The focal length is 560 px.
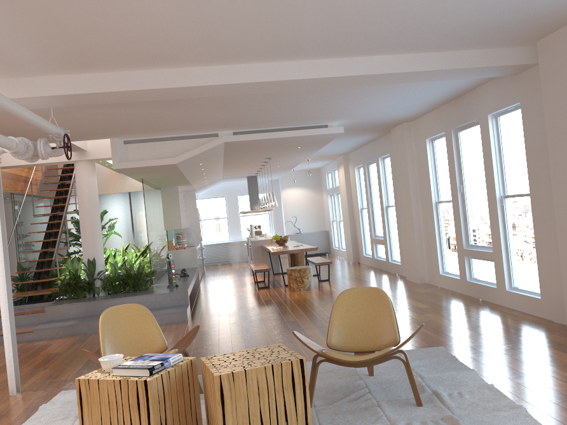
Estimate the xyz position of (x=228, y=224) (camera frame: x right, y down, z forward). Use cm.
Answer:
(-177, 39, 1824)

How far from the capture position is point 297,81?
534 centimetres

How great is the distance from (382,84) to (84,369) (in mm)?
4257

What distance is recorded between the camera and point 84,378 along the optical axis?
11.3 ft

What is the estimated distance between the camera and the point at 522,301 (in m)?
6.38

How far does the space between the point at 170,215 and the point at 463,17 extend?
956 centimetres

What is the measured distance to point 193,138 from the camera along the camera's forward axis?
8410mm

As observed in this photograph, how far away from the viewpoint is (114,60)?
4.72 metres

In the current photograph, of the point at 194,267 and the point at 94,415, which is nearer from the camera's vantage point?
the point at 94,415

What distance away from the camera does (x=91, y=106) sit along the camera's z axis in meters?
5.93

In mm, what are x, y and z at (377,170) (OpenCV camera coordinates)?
(1943, -870, 11619)

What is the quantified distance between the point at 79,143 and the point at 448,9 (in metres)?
6.24

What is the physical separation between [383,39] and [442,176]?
4.19 meters

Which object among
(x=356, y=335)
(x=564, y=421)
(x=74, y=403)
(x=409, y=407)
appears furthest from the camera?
(x=74, y=403)

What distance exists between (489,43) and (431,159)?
361 cm

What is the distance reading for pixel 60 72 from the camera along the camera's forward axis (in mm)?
4918

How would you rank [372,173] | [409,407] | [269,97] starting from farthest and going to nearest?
[372,173] → [269,97] → [409,407]

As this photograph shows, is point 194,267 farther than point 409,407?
Yes

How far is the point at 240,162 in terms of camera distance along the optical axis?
37.7 feet

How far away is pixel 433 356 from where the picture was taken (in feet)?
16.3

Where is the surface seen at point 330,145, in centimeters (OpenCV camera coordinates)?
(99, -139, 1171)

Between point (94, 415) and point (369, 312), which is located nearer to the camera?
point (94, 415)

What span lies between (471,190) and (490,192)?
2.28 feet
